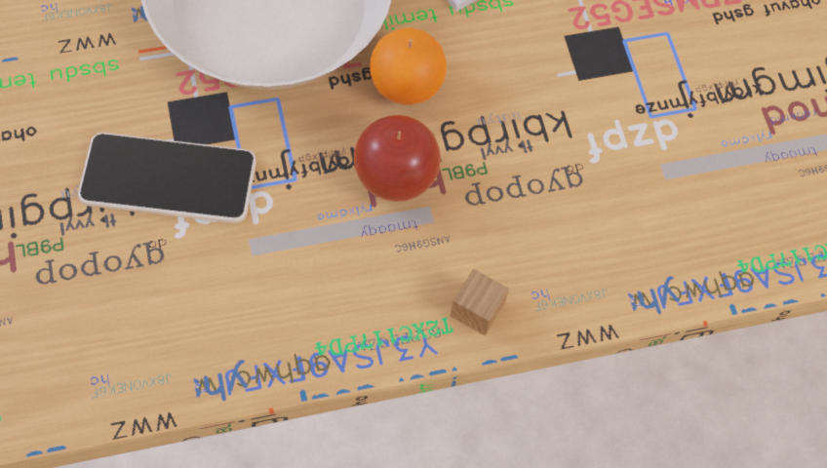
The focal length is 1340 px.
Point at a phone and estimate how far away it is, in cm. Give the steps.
Location: (168, 177)
Opposite edges: (84, 167), (250, 187)
Size in pixels = √((250 − 84)² + (187 − 167)²) = 167 px
Physical size ≈ 15.2 cm
Depth = focal length × physical size / size in pixels = 1340 × 15.2 / 167 = 122.0 cm
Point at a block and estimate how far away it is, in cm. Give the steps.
Location: (479, 301)
Opposite edges: (465, 325), (491, 279)
Size in pixels = √((491 − 465)² + (325 − 279)²) = 53 px
Physical size ≈ 4.7 cm
Depth = focal length × physical size / size in pixels = 1340 × 4.7 / 53 = 118.8 cm
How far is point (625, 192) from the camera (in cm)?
124.0
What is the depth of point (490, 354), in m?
1.163
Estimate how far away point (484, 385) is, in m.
2.067
